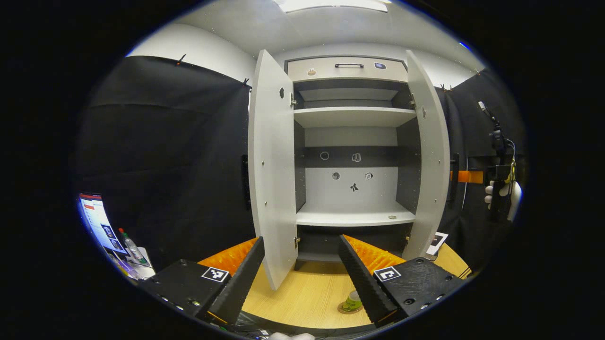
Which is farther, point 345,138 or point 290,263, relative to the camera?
point 345,138

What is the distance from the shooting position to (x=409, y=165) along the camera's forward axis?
1.703 ft

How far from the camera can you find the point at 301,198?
2.106 feet

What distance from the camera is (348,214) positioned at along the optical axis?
0.562 meters

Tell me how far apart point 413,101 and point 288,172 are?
510 mm

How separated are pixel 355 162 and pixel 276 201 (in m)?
0.465

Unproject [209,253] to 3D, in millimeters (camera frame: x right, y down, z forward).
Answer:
(-607, 573, 685)

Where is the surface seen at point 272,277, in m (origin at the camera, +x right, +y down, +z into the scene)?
(-0.089, 0.319, 0.309)

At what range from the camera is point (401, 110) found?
0.397 m

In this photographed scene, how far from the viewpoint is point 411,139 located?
47.2 cm

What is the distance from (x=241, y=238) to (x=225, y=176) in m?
0.533

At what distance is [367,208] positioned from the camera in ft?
2.066

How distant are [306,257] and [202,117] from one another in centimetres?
94.6

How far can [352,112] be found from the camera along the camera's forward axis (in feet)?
1.490

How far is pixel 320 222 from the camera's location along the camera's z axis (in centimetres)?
49.3

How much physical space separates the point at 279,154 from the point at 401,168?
555 mm

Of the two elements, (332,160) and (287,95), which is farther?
(332,160)

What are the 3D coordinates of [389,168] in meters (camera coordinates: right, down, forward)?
(0.408, -0.026, 0.666)

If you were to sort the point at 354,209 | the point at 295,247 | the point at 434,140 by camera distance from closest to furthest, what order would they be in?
the point at 434,140, the point at 295,247, the point at 354,209

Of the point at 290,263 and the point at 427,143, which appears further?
the point at 290,263

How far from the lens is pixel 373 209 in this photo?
23.34 inches

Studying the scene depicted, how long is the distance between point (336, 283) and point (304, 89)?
93.1cm

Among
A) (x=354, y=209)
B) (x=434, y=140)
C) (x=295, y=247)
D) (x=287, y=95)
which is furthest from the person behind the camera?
(x=354, y=209)
